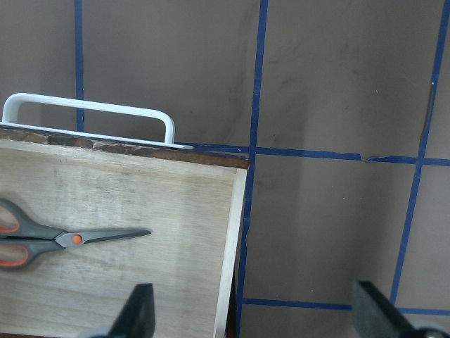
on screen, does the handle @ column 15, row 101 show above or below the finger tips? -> above
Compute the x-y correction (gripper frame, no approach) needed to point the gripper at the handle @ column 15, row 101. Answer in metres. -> 0.212 m left; 0.108 m up
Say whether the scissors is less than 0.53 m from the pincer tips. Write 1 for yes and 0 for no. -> 1
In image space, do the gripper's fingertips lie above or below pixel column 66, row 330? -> above
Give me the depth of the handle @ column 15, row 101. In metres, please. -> 0.306 m
